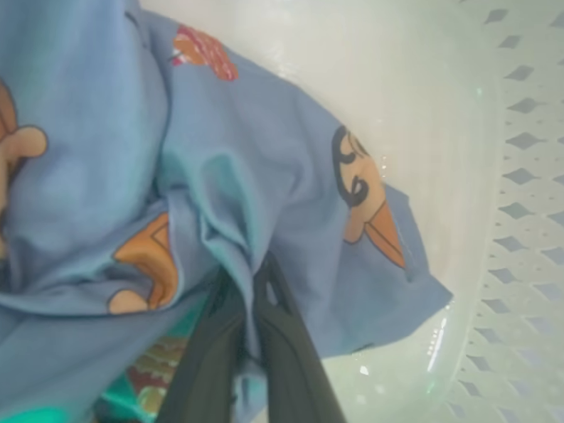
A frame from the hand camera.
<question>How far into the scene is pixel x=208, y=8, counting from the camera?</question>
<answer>About 4.9 inches.</answer>
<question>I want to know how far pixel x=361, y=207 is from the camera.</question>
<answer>About 5.6 inches.</answer>
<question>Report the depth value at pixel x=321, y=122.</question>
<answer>About 5.7 inches.</answer>
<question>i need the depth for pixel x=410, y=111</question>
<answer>About 6.1 inches.</answer>
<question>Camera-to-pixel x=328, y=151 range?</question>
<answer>About 5.6 inches.</answer>
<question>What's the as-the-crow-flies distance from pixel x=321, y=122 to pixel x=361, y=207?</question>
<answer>About 1.5 inches.</answer>
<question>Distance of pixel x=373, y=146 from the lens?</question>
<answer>About 6.1 inches.</answer>
